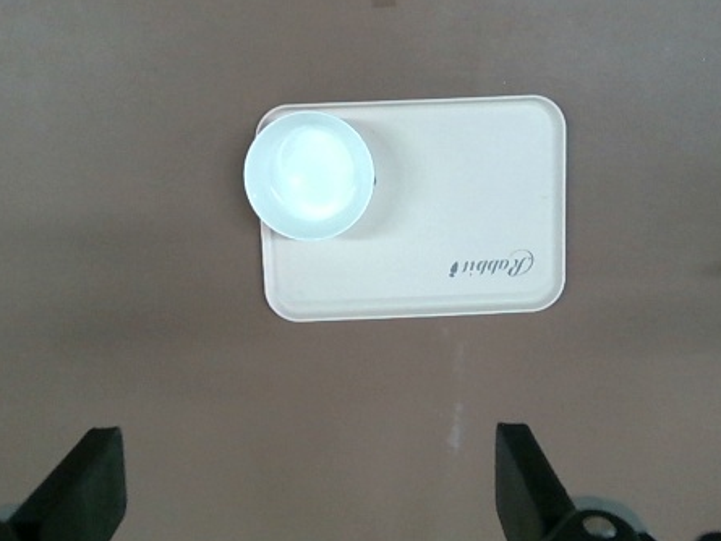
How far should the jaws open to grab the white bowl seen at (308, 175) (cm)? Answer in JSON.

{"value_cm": 11.9}

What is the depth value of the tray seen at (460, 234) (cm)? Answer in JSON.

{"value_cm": 63.8}

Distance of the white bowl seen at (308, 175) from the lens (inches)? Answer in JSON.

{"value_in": 24.1}

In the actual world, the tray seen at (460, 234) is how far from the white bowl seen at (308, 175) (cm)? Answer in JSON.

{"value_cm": 16.5}

